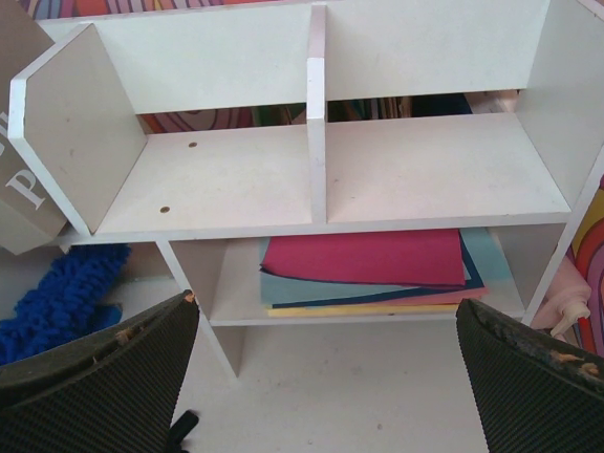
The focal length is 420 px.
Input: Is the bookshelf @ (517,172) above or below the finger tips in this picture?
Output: above
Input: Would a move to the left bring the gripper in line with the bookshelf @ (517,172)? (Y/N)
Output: N
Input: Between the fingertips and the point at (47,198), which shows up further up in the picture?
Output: the point at (47,198)
